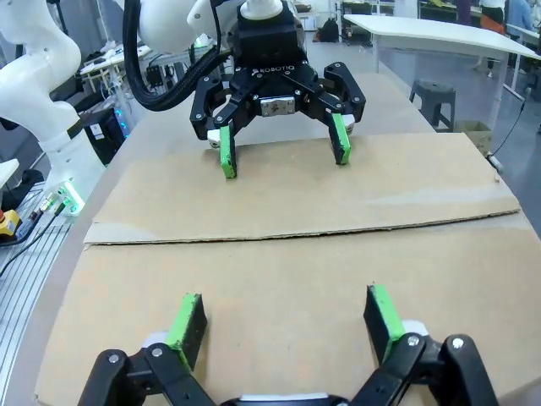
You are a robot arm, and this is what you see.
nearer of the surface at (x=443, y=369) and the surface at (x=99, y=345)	surface at (x=443, y=369)
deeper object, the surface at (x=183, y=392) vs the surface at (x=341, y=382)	surface at (x=341, y=382)
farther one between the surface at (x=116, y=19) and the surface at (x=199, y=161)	surface at (x=116, y=19)
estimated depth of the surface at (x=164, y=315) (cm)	15.1
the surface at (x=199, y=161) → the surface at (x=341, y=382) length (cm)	22.2
